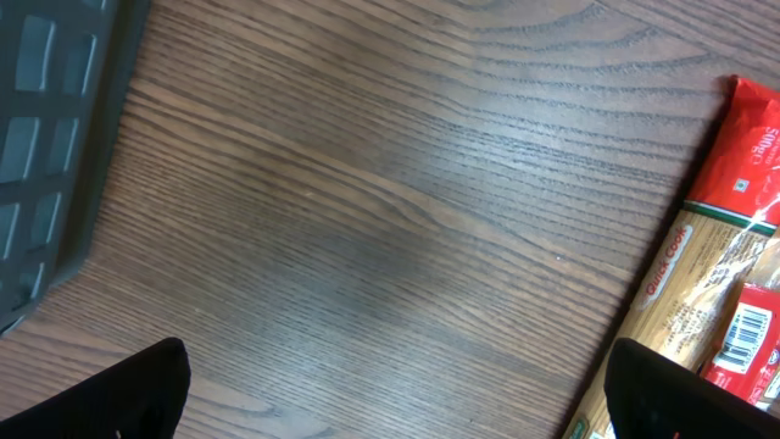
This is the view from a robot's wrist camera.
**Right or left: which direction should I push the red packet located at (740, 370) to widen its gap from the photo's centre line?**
right

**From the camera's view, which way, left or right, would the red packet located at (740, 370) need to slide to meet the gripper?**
left

